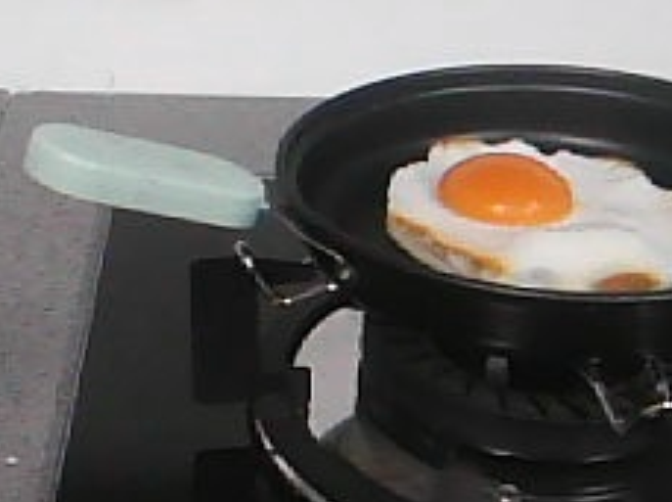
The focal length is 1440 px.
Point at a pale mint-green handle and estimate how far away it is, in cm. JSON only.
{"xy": [95, 165], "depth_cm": 35.5}
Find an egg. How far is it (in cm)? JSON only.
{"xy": [506, 212], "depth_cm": 43.0}
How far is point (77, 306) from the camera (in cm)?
53.0
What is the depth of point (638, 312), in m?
0.36
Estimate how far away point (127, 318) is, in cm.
51.6
